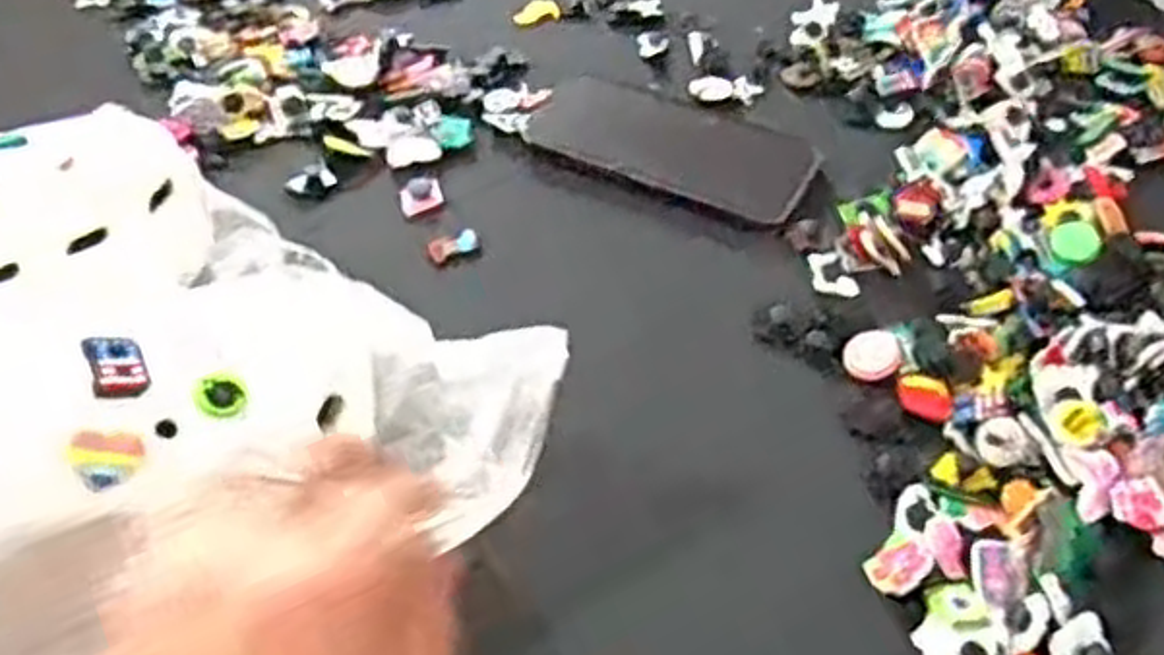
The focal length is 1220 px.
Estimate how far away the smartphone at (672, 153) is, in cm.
70.4
